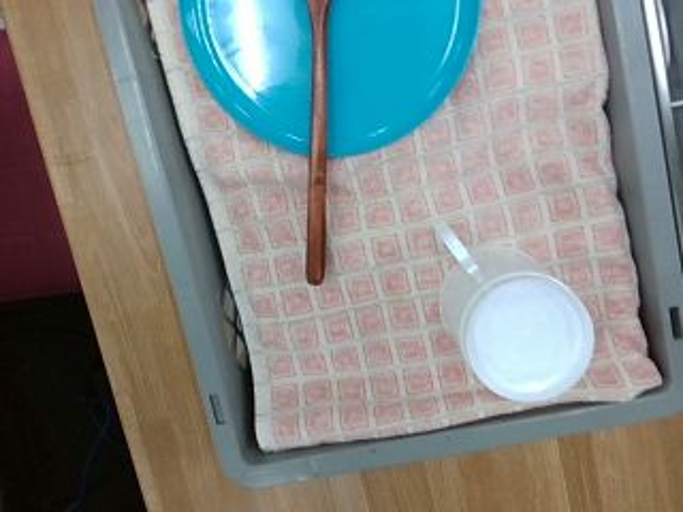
Operator: So how far away from us is the point at <340, 242> in this picture, in m?
Robot: 0.415
Operator: Estimate the distance from the camera to the plate seen at <385, 75>. [m]
Robot: 0.391
Operator: Give the depth of the point at <250, 73> relative to the camera. [m]
Robot: 0.395
Operator: Estimate the real-world distance between the point at <632, 342> and the plate seen at <385, 75>. [m]
Robot: 0.219
Operator: Tell me how far it is between the point at <180, 468> and the point at <340, 242>. [m]
Robot: 0.268
Operator: At what distance from the camera does the point at <632, 342> appear, in m?
Robot: 0.397
Operator: Who's farther from the camera here, the point at <532, 457> or the point at <506, 105>?
Robot: point at <532, 457>
Operator: I'm trying to figure out if the point at <466, 109> or the point at <180, 468> is closer to the camera. Which?
Robot: point at <466, 109>
